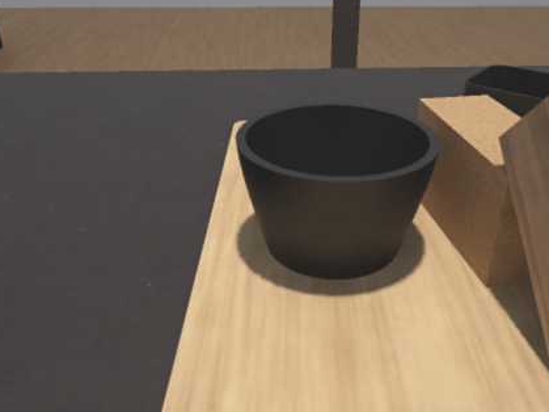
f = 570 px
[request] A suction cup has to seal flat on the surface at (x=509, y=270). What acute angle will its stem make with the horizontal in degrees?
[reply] 0
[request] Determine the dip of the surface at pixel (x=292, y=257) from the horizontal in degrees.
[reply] 74
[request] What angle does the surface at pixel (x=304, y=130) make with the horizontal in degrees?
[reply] 80
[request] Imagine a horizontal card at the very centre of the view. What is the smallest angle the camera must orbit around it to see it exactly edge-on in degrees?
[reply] 29
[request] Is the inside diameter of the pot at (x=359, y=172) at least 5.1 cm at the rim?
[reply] yes
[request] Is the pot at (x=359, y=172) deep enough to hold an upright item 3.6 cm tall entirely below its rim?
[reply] yes
